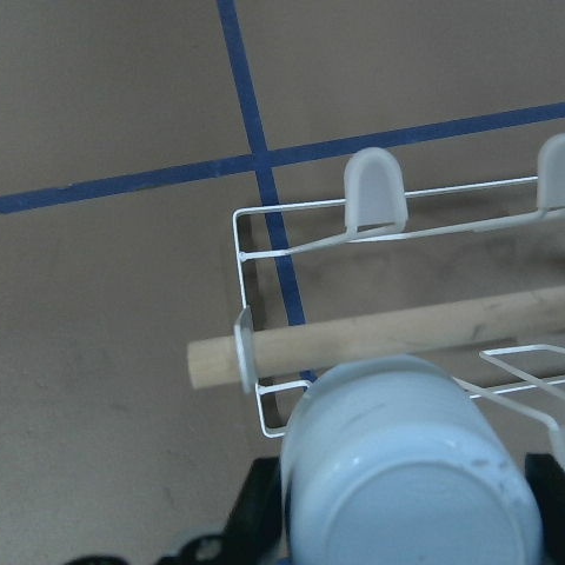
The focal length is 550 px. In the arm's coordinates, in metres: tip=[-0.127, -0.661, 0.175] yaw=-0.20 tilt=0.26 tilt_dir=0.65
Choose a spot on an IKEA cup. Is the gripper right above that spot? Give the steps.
IKEA cup: pixel (406, 472)
Where the gripper would land: (401, 479)
Error right in the picture ≈ -0.006 m
Error up in the picture ≈ 0.010 m
Picture right, in the arm's axes = (cos(yaw), sin(yaw)) = (cos(-0.20), sin(-0.20)) = (0.980, -0.199)
Picture up, in the arm's axes = (-sin(yaw), cos(yaw)) = (0.199, 0.980)
Move = error right * picture right + error up * picture up = -0.006 * (0.980, -0.199) + 0.010 * (0.199, 0.980) = (-0.004, 0.011) m
Goal = tip + move = (-0.127, -0.661) + (-0.004, 0.011) = (-0.131, -0.650) m
Distance to move = sqrt((-0.004)^2 + 0.011^2) = 0.012 m
Lined up (within 0.02 m)? 0.012 < 0.02, so yes
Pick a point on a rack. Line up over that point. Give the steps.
Rack: pixel (394, 194)
Where the gripper would land: (401, 479)
Error right in the picture ≈ 0.004 m
Error up in the picture ≈ 0.087 m
Picture right, in the arm's axes = (cos(yaw), sin(yaw)) = (cos(-0.20), sin(-0.20)) = (0.980, -0.199)
Picture up, in the arm's axes = (-sin(yaw), cos(yaw)) = (0.199, 0.980)
Move = error right * picture right + error up * picture up = 0.004 * (0.980, -0.199) + 0.087 * (0.199, 0.980) = (0.021, 0.084) m
Goal = tip + move = (-0.127, -0.661) + (0.021, 0.084) = (-0.106, -0.577) m
Distance to move = sqrt(0.021^2 + 0.084^2) = 0.087 m
Already lined up (within 0.02 m)? 0.087 >= 0.02, so no
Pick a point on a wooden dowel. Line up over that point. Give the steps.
Wooden dowel: pixel (453, 324)
Where the gripper would land: (401, 479)
Error right in the picture ≈ 0.017 m
Error up in the picture ≈ 0.045 m
Picture right, in the arm's axes = (cos(yaw), sin(yaw)) = (cos(-0.20), sin(-0.20)) = (0.980, -0.199)
Picture up, in the arm's axes = (-sin(yaw), cos(yaw)) = (0.199, 0.980)
Move = error right * picture right + error up * picture up = 0.017 * (0.980, -0.199) + 0.045 * (0.199, 0.980) = (0.026, 0.041) m
Goal = tip + move = (-0.127, -0.661) + (0.026, 0.041) = (-0.101, -0.620) m
Distance to move = sqrt(0.026^2 + 0.041^2) = 0.049 m
Already lined up (within 0.02 m)? 0.049 >= 0.02, so no
